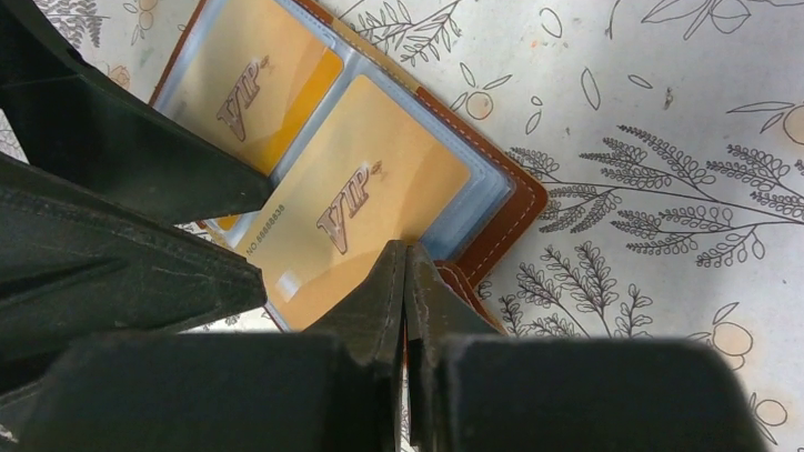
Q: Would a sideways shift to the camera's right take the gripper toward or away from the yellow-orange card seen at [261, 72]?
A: away from
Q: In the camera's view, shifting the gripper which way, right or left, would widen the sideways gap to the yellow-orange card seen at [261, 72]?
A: right
